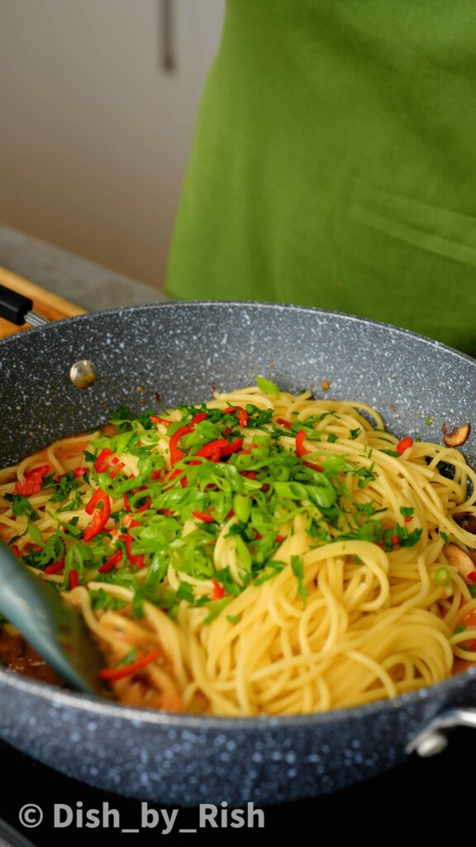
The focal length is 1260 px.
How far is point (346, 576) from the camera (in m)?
0.71
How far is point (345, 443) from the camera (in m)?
0.81
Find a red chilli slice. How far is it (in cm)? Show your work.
Location: (129, 667)
Edge pixels: (101, 678), (160, 654)
Apparent size = sqrt((160 - 101)^2 + (678 - 654)^2) = 64 px
Real size: about 3.2 cm
Distance = focal length * real size / apparent size = 1260 * 3.2 / 64 = 63.0 cm
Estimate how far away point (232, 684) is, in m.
0.65
